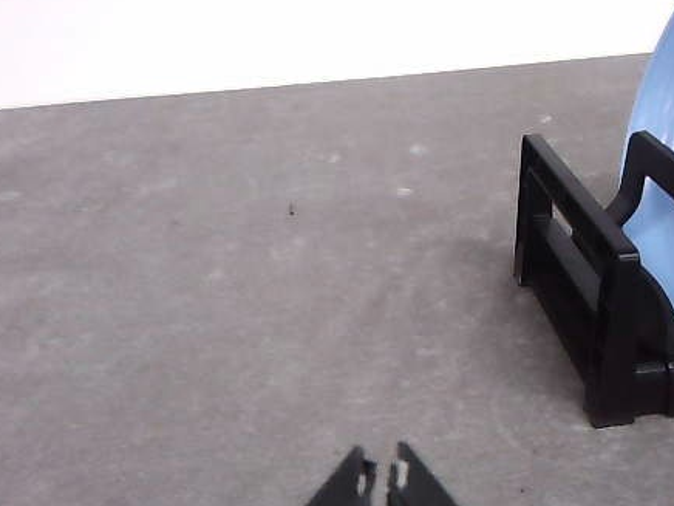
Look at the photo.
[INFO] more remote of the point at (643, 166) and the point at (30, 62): The point at (30, 62)
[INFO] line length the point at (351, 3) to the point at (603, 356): 49.8 cm
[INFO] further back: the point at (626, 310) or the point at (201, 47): The point at (201, 47)
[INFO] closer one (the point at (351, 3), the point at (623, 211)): The point at (623, 211)
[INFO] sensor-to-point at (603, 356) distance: 25.8 cm
